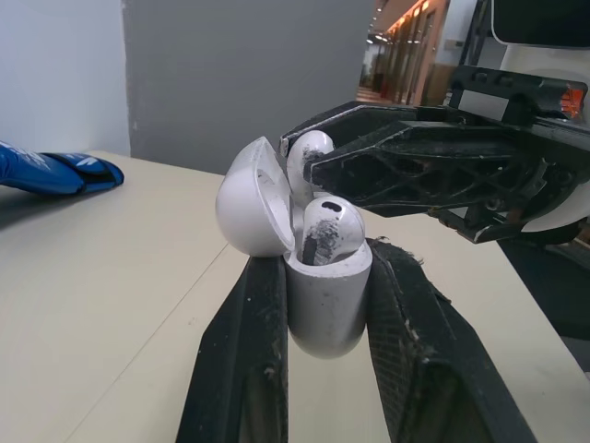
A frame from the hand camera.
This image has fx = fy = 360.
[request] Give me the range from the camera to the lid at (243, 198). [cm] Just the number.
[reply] 7.5
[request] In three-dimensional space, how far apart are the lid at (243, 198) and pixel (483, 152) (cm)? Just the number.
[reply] 7.1
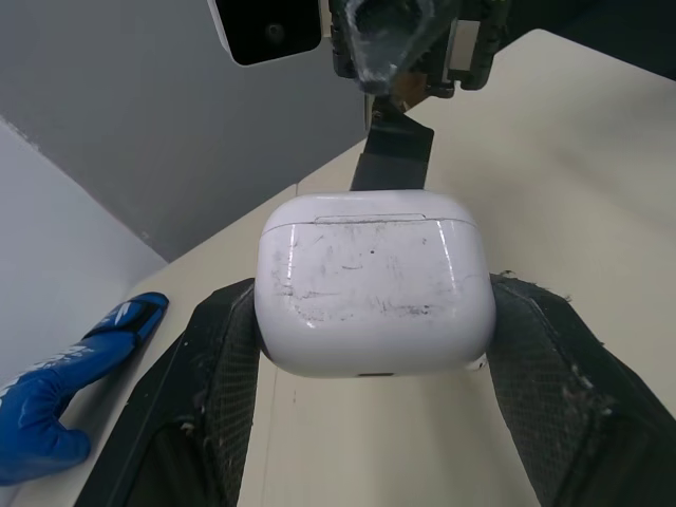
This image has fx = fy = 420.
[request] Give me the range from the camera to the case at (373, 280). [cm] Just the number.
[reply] 8.4
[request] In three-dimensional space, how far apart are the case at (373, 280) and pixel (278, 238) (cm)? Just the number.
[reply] 2.4
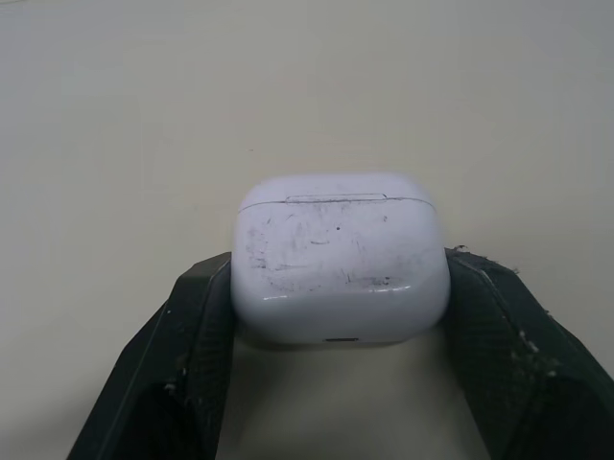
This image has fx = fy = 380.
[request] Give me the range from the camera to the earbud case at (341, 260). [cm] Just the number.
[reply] 7.8
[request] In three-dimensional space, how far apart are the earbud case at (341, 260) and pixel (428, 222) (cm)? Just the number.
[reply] 2.3
